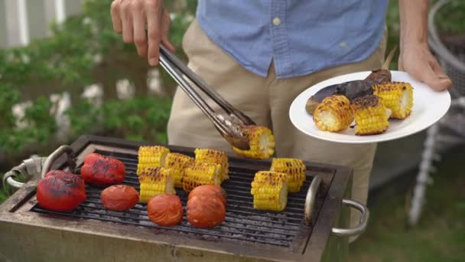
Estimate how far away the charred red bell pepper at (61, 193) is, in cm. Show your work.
Edges: (36, 190), (85, 190)
Actual size ≈ 7.5 cm
Size in pixels = 85 − 36 = 49 px
Focal length ≈ 1130 px
Depth = focal length × actual size ÷ size in pixels = 1130 × 7.5 ÷ 49 = 173.0 cm
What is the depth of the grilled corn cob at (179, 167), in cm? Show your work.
Edges: (191, 156), (176, 187)
Actual size ≈ 5.5 cm
Size in pixels = √((191 − 176)² + (187 − 156)²) = 34 px
Depth = focal length × actual size ÷ size in pixels = 1130 × 5.5 ÷ 34 = 182.8 cm
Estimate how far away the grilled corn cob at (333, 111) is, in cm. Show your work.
Edges: (312, 113), (353, 113)
Actual size ≈ 6.3 cm
Size in pixels = 353 − 312 = 41 px
Depth = focal length × actual size ÷ size in pixels = 1130 × 6.3 ÷ 41 = 173.6 cm
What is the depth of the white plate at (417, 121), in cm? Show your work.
Edges: (288, 110), (450, 105)
Actual size ≈ 24.9 cm
Size in pixels = √((450 − 288)² + (110 − 105)²) = 162 px
Depth = focal length × actual size ÷ size in pixels = 1130 × 24.9 ÷ 162 = 173.7 cm
